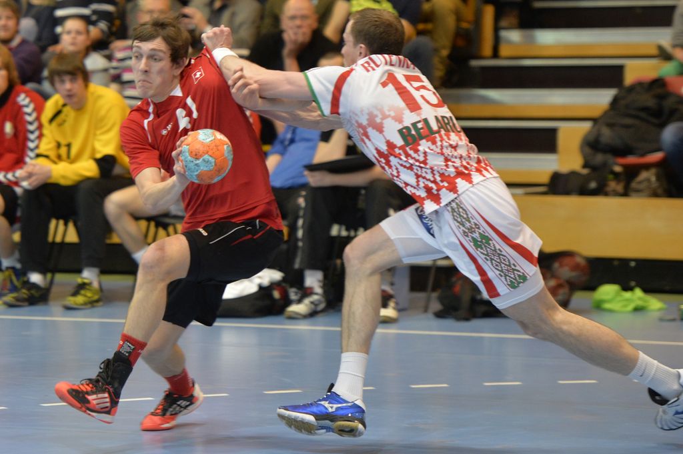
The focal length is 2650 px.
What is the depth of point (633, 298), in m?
13.190
